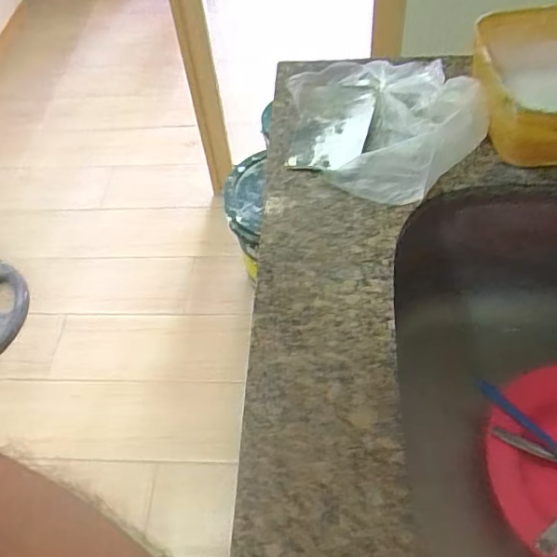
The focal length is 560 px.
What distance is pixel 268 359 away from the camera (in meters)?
0.417

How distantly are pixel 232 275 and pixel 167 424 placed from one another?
45.3cm

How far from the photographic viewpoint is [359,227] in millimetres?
493

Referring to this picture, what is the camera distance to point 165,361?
4.743ft

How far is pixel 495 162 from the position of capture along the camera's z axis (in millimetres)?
546

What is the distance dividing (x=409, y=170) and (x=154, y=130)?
1.632 metres

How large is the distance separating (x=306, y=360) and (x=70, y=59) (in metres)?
2.243

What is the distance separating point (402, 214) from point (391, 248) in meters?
0.042

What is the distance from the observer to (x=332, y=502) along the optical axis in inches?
13.92

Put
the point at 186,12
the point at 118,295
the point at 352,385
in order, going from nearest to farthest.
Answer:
1. the point at 352,385
2. the point at 186,12
3. the point at 118,295

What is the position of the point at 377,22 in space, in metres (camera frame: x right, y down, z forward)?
(0.302, -0.779, 1.710)

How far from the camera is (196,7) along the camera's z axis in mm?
1015

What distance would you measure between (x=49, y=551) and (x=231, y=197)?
116.9 centimetres

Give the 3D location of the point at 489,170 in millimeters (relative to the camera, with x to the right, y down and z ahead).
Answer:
(200, -102, 532)

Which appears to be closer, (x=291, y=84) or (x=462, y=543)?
(x=462, y=543)

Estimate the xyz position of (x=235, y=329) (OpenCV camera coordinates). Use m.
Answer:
(-0.114, 0.134, 1.482)

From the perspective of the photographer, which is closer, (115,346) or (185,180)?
(115,346)

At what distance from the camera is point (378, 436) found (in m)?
0.377

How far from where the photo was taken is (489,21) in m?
0.581

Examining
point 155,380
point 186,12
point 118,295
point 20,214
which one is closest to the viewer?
point 186,12

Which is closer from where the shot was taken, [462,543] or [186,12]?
[462,543]

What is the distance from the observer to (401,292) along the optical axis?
2.015ft

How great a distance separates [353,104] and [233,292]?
3.270 ft
